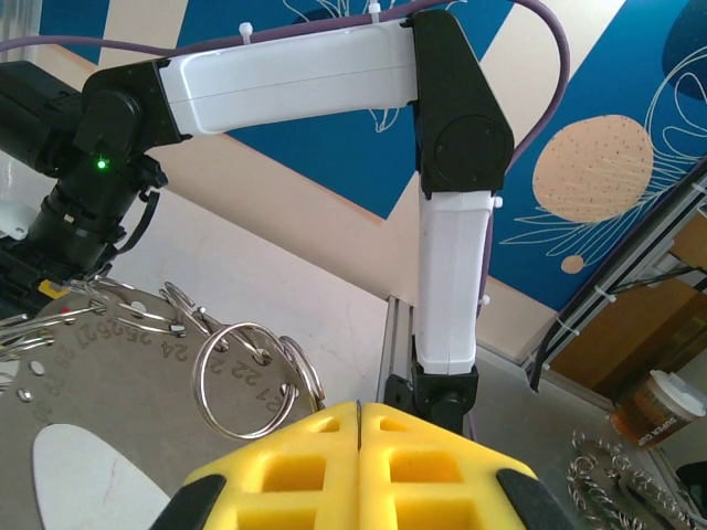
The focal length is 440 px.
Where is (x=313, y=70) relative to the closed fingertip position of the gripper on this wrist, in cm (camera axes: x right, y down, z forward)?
(-3.0, -17.2, 21.2)

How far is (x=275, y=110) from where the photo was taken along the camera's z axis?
32.0cm

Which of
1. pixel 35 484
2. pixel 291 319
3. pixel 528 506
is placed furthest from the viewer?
pixel 291 319

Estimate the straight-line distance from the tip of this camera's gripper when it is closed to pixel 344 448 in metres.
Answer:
0.02

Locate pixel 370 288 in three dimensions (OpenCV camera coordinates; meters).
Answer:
(0.030, 0.045, 0.806)

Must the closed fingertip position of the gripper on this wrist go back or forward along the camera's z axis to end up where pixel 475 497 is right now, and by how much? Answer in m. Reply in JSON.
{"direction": "back", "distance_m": 0.035}

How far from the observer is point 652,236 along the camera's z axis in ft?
2.19

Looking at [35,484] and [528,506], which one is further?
[35,484]

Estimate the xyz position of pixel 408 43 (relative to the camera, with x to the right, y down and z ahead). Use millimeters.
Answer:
(37, -151, 294)

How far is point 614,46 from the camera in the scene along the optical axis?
23.10 inches

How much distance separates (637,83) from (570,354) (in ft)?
1.59

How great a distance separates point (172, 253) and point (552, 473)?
0.62 m

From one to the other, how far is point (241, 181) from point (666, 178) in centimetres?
67.5

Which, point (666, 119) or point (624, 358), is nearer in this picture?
point (666, 119)

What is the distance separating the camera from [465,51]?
0.28 m

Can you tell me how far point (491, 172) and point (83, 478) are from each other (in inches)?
15.61

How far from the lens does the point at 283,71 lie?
0.31m

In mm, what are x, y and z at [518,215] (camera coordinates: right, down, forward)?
(269, -79, 709)

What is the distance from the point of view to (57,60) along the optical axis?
0.70m

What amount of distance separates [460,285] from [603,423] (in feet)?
2.01

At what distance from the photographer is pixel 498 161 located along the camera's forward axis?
31.6cm

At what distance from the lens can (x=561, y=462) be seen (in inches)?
25.29

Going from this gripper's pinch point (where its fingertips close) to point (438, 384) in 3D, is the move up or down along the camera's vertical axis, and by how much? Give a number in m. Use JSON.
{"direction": "down", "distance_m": 0.088}

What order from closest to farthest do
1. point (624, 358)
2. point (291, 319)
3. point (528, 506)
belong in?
1. point (528, 506)
2. point (291, 319)
3. point (624, 358)

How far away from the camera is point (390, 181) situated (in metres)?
0.71

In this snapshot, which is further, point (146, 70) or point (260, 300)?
point (260, 300)

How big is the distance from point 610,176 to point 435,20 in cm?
51.5
